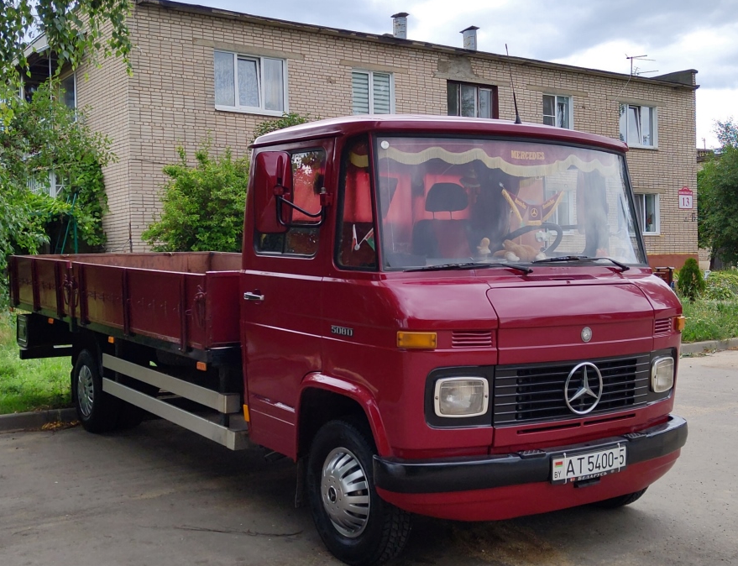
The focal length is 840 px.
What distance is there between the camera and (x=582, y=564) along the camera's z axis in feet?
15.0

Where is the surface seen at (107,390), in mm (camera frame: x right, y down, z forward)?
(-2294, 948, 7462)

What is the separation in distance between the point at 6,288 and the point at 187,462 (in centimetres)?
405

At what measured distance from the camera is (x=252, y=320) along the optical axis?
5281 mm

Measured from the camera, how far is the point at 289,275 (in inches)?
195

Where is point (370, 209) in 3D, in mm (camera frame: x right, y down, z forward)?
(9, -386, 4429)

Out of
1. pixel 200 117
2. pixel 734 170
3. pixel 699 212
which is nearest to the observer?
pixel 200 117

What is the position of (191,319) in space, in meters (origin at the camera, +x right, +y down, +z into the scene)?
(-1.16, 0.24, 5.55)

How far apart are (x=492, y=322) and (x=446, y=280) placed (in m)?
0.34

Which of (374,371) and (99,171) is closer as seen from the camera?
(374,371)

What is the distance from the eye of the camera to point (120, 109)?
16.2 m

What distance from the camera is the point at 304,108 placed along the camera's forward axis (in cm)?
1798

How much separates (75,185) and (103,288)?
34.9 feet

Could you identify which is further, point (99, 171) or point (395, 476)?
point (99, 171)

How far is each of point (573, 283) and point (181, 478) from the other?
3.47m

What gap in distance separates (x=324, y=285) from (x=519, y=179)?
4.09ft

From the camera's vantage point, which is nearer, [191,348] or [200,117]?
[191,348]

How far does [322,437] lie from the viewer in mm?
4688

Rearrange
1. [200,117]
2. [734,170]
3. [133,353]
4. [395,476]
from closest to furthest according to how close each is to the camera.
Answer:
[395,476] → [133,353] → [200,117] → [734,170]

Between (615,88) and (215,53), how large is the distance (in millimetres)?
12033

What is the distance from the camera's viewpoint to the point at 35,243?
10.9 meters

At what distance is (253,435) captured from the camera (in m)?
5.32

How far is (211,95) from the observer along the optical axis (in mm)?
16845
